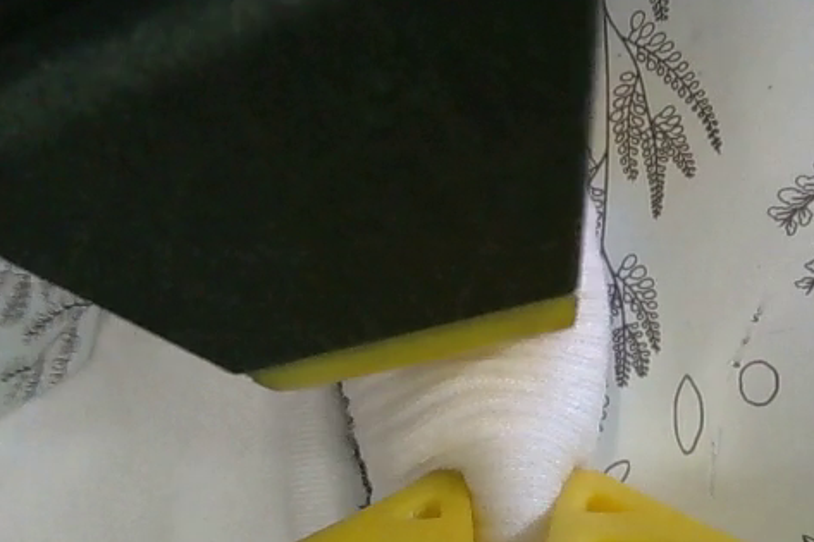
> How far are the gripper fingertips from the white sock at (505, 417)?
2 centimetres.
